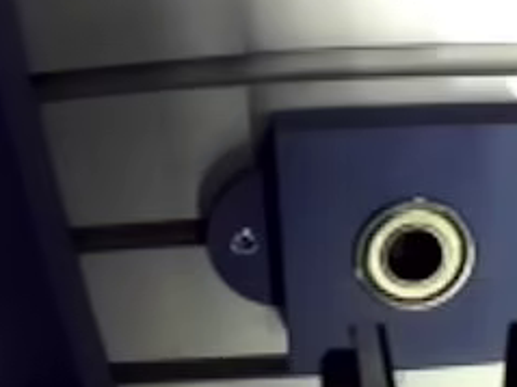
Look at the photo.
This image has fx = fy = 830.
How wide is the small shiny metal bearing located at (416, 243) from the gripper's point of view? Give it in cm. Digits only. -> 3.3
